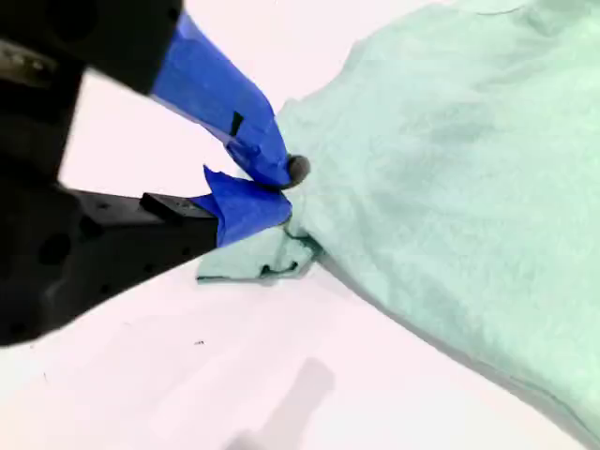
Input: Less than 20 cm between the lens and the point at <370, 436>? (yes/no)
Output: yes
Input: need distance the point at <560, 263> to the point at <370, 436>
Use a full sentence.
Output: The distance separating the point at <560, 263> and the point at <370, 436> is roughly 9.0 cm.
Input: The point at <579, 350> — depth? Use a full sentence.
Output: The distance from the camera to the point at <579, 350> is 11.4 cm.
